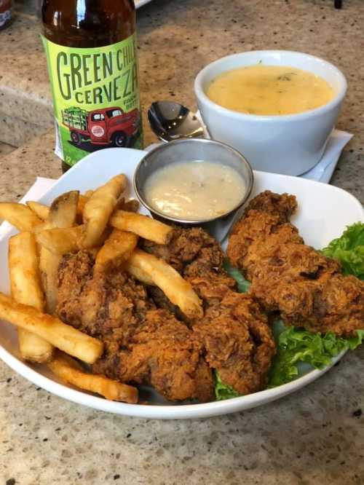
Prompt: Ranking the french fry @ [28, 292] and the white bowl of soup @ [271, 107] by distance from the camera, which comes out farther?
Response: The white bowl of soup.

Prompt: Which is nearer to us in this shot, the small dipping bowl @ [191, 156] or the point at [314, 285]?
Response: The point at [314, 285].

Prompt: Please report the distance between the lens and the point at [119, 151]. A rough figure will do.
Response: Approx. 58 centimetres.

